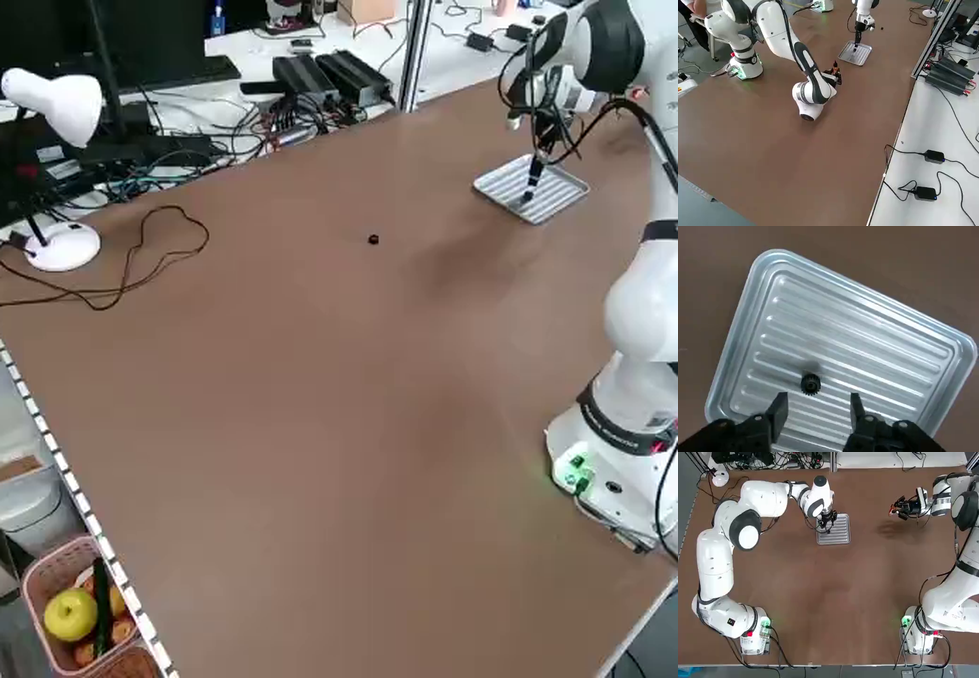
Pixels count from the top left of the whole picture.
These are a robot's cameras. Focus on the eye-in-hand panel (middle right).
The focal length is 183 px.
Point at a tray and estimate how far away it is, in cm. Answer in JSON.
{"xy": [771, 268], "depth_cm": 17.1}
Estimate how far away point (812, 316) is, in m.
0.188
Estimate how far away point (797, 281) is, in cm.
17.9
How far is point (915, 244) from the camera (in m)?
0.187
